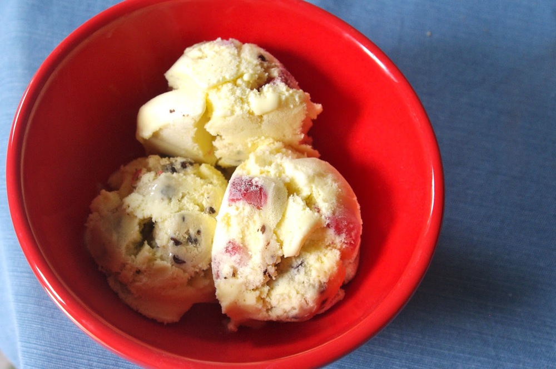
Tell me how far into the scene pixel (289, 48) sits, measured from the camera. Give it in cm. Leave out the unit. 23.3
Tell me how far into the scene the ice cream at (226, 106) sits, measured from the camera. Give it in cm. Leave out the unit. 21.3
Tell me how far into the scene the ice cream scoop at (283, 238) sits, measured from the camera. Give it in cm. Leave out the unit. 20.5
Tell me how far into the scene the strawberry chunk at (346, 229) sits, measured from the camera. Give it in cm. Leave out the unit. 20.9
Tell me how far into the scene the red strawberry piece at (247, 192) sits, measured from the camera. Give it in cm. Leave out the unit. 20.5
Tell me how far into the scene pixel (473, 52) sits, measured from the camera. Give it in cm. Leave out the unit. 27.9
